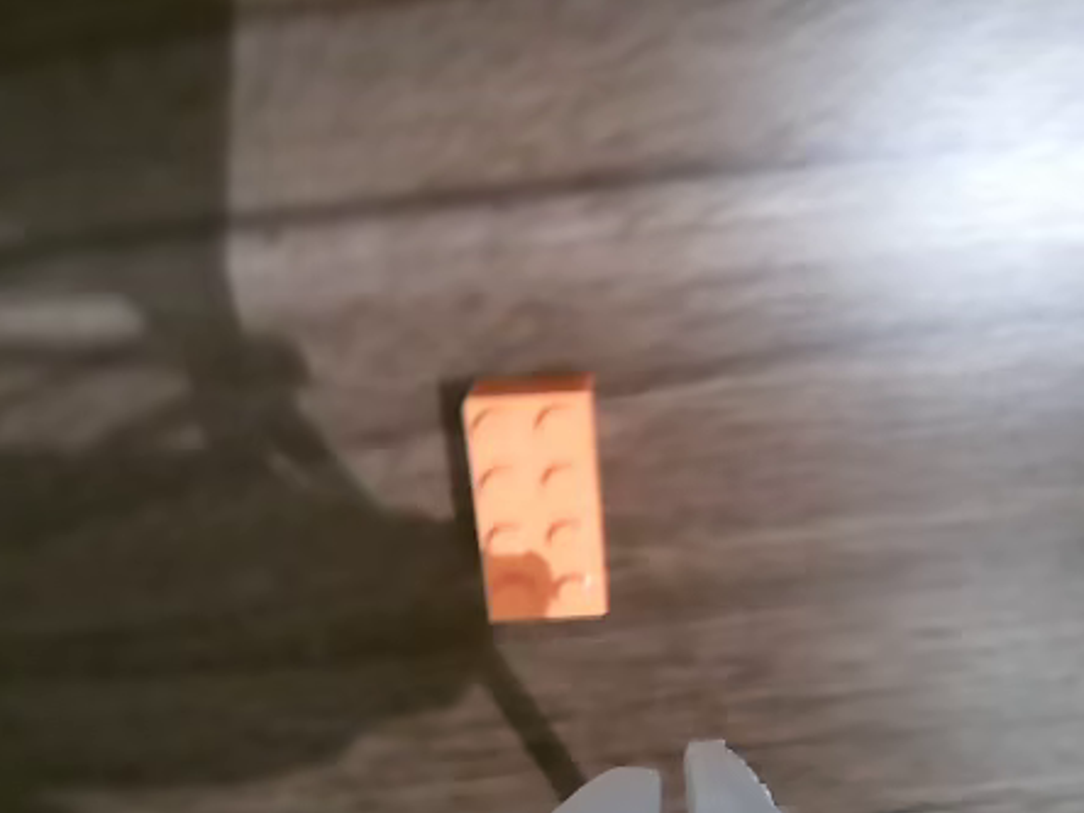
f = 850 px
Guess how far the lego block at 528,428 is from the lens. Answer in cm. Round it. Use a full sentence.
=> The distance between the lens and the lego block at 528,428 is 11 centimeters.
